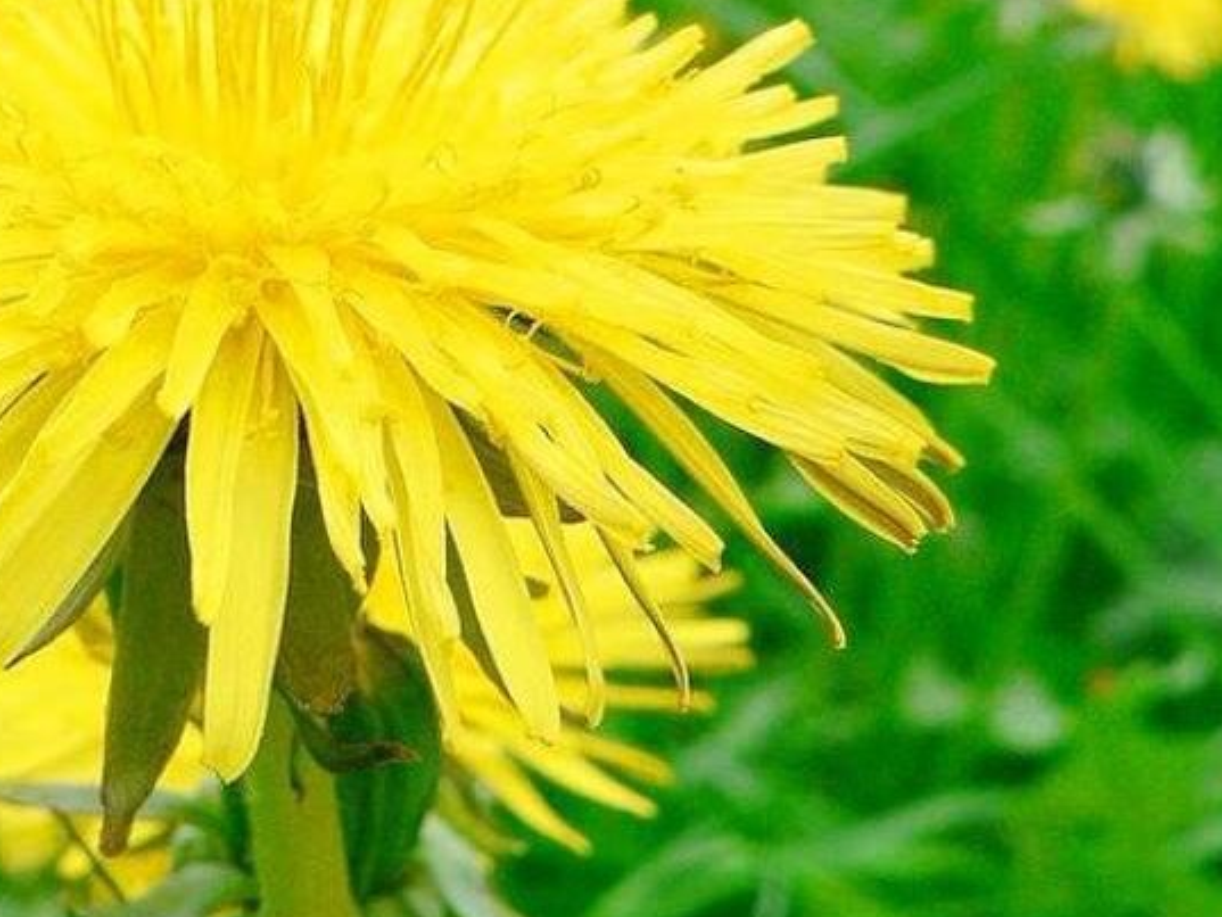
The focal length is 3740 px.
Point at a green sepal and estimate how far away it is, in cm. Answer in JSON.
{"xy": [151, 663], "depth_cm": 13.8}
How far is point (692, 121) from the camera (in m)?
0.150
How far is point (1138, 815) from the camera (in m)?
0.225
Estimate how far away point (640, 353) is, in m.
0.141
